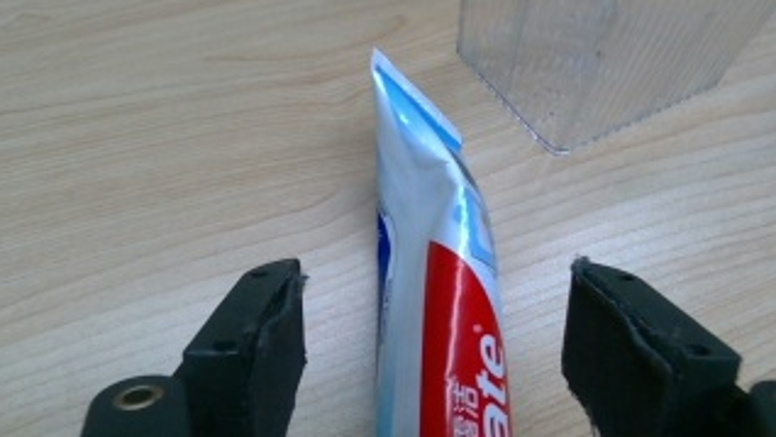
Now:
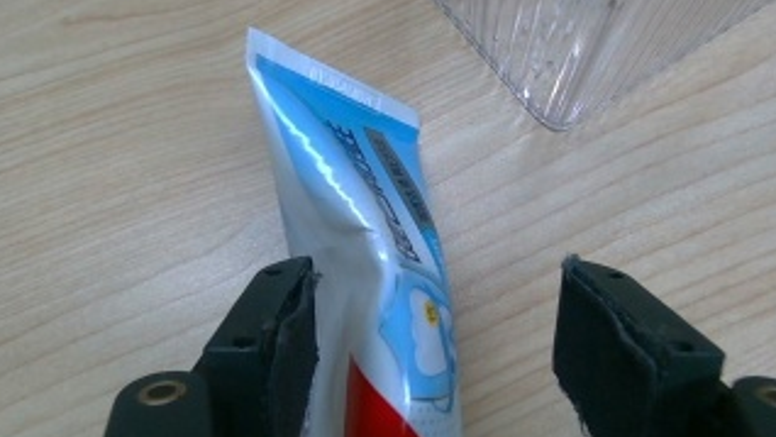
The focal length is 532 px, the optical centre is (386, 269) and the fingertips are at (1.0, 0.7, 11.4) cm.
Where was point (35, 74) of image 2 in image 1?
[182, 88]
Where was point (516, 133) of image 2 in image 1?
[527, 154]
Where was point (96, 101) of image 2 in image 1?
[227, 108]
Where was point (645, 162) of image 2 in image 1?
[617, 179]
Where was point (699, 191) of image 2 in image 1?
[654, 200]
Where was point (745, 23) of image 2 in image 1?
[682, 103]
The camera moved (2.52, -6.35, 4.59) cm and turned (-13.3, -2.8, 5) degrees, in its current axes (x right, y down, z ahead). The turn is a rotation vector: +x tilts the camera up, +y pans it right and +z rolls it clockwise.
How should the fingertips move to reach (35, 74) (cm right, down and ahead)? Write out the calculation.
Match in image 1: (182, 88)
Lens distortion: small
Corrected for the turn = (182, 88) rotated by (13.3, 2.8, -5) degrees = (169, -39)
Disparity in x = 169 - 35 = 134 px
Pixels from centre = 169 - 386 = -217 px
Depth = (focal length * move right - pixels from centre * move ahead) / disparity = (532 * 2.52 - (-217) * 4.59) / 134 = (1340.64 - (-996.03)) / 134 = 2336.67 / 134 = 17.4 cm
Right of the camera ~ -11.6 cm
Down from the camera ~ -6.5 cm
From the fingertips = (right, down, depth) - fingertips = (-11.6, -6.5, 17.4) - (1.0, 0.7, 11.4) = (-12.6, -7.2, 6.0) cm
Between the fingers? no
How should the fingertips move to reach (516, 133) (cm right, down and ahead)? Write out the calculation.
Match in image 1: (527, 154)
Lens distortion: small
Corrected for the turn = (527, 154) rotated by (13.3, 2.8, -5) degrees = (551, -2)
Disparity in y = -2 - 133 = -135 px
Pixels from centre = -2 - 269 = -271 px
Depth = (focal length * move down - pixels from centre * move ahead) / disparity = (532 * (-6.35) - (-271) * 4.59) / (-135) = (-3378.2 - (-1243.89)) / (-135) = -2134.31 / (-135) = 15.8 cm
Right of the camera = (x - centre x) * depth / focal length = (516 - 386) * 15.8 / 532 = 3.9 cm
Down from the camera = (y - centre y) * depth / focal length = (133 - 269) * 15.8 / 532 = -4.0 cm
From the fingertips = (right, down, depth) - fingertips = (3.9, -4.0, 15.8) - (1.0, 0.7, 11.4) = (2.9, -4.7, 4.4) cm
Between the fingers? no
